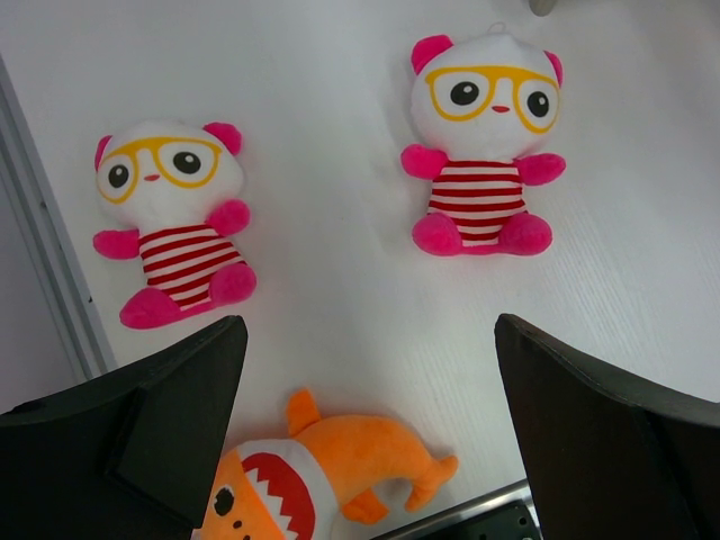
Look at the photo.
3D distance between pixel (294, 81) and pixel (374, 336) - 27 cm.
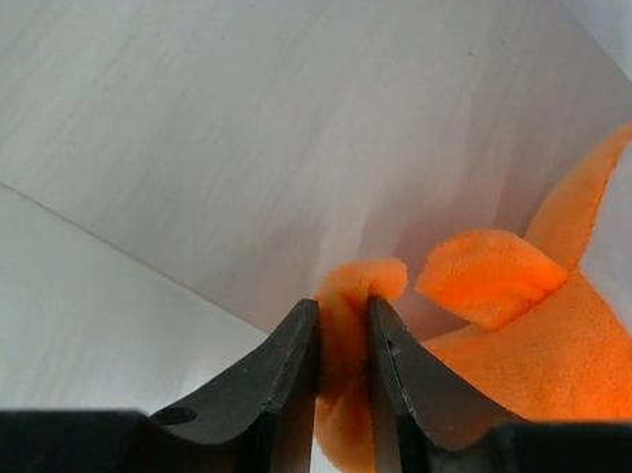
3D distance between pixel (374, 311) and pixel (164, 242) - 7 cm.
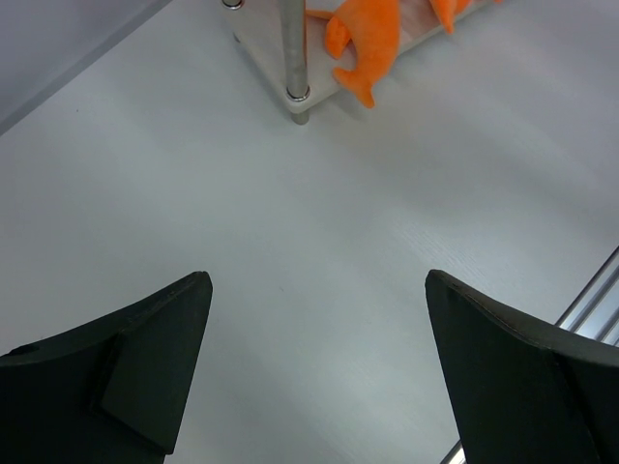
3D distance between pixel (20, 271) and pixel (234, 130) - 33 cm.
